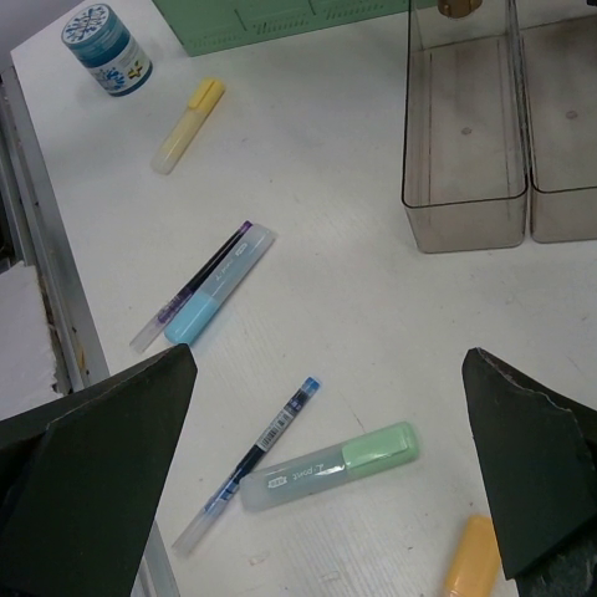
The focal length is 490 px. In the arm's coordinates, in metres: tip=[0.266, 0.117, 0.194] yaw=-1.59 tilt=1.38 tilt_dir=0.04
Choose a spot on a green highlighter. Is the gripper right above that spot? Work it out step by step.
Green highlighter: at (331, 465)
Where the gripper would land: (411, 460)
Error right in the image ≈ -0.050 m
Error up in the image ≈ -0.002 m
Image right, in the arm's axes = (cos(yaw), sin(yaw)) = (cos(-1.59), sin(-1.59)) = (-0.019, -1.000)
Image up, in the arm's axes = (-sin(yaw), cos(yaw)) = (1.000, -0.019)
Move = error right · image right + error up · image up = -0.050 · (-0.019, -1.000) + (-0.002) · (1.000, -0.019) = (-0.001, 0.050) m
Target = tip + move = (0.266, 0.117) + (-0.001, 0.050) = (0.265, 0.167) m
Distance to move = √((-0.001)² + 0.050²) = 0.050 m
Lined up (within 0.02 m)? 0.050 ≥ 0.02, so no
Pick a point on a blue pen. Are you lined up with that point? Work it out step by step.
Blue pen: at (249, 460)
Where the gripper would land: (411, 460)
Error right in the image ≈ -0.110 m
Error up in the image ≈ 0.005 m
Image right, in the arm's axes = (cos(yaw), sin(yaw)) = (cos(-1.59), sin(-1.59)) = (-0.019, -1.000)
Image up, in the arm's axes = (-sin(yaw), cos(yaw)) = (1.000, -0.019)
Move = error right · image right + error up · image up = -0.110 · (-0.019, -1.000) + 0.005 · (1.000, -0.019) = (0.007, 0.110) m
Target = tip + move = (0.266, 0.117) + (0.007, 0.110) = (0.273, 0.227) m
Distance to move = √(0.007² + 0.110²) = 0.110 m
Lined up (within 0.02 m)? 0.110 ≥ 0.02, so no
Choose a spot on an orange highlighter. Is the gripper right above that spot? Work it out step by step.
Orange highlighter: at (474, 560)
Where the gripper would land: (411, 460)
Error right in the image ≈ 0.032 m
Error up in the image ≈ -0.054 m
Image right, in the arm's axes = (cos(yaw), sin(yaw)) = (cos(-1.59), sin(-1.59)) = (-0.019, -1.000)
Image up, in the arm's axes = (-sin(yaw), cos(yaw)) = (1.000, -0.019)
Move = error right · image right + error up · image up = 0.032 · (-0.019, -1.000) + (-0.054) · (1.000, -0.019) = (-0.055, -0.031) m
Target = tip + move = (0.266, 0.117) + (-0.055, -0.031) = (0.211, 0.086) m
Distance to move = √((-0.055)² + (-0.031)²) = 0.063 m
Lined up (within 0.02 m)? 0.063 ≥ 0.02, so no
